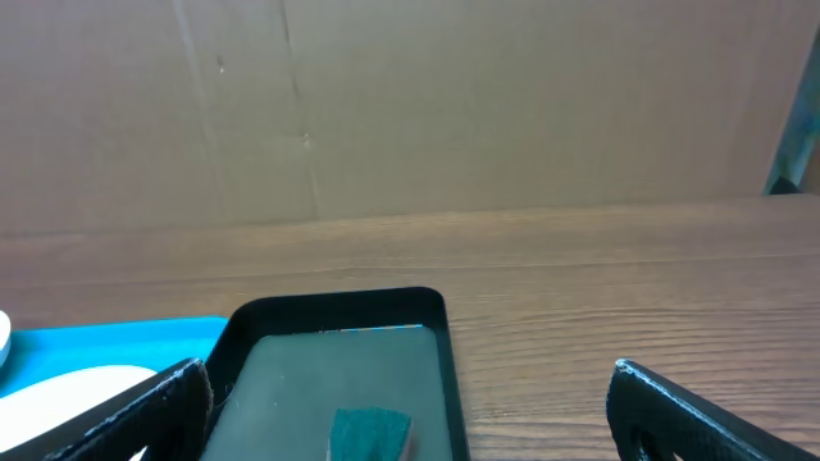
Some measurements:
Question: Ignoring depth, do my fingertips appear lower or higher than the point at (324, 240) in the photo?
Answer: Lower

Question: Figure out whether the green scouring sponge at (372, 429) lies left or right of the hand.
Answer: Left

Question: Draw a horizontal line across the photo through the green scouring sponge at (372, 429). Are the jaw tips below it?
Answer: No

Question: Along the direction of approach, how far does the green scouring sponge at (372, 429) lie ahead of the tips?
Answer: 4.4 in

